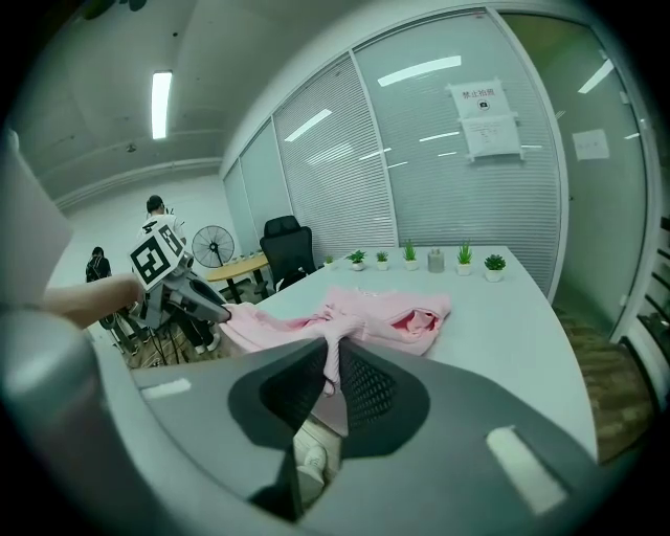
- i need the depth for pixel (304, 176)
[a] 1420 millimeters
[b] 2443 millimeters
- a
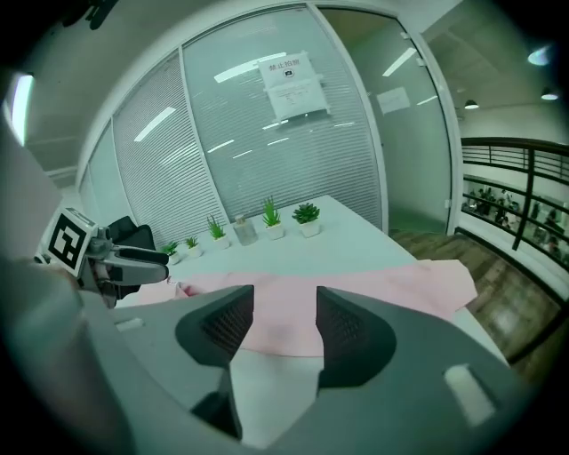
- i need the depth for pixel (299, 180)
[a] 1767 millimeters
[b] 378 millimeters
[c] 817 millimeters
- c
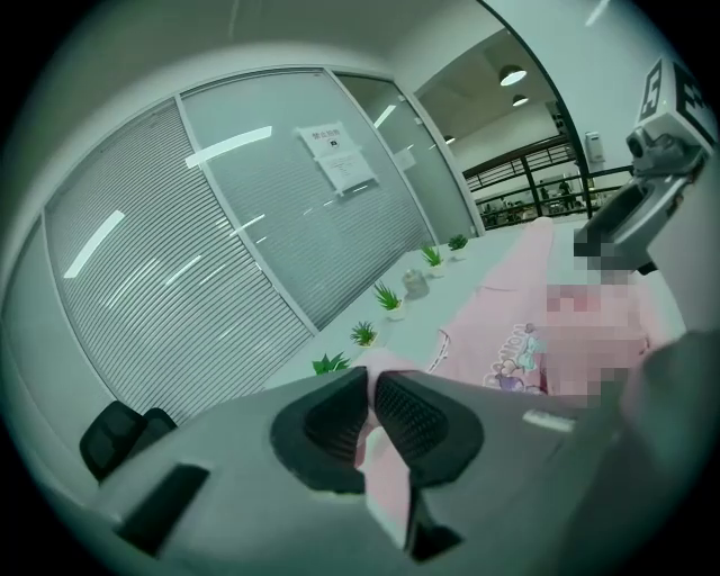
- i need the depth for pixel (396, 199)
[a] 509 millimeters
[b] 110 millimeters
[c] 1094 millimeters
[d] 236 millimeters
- c
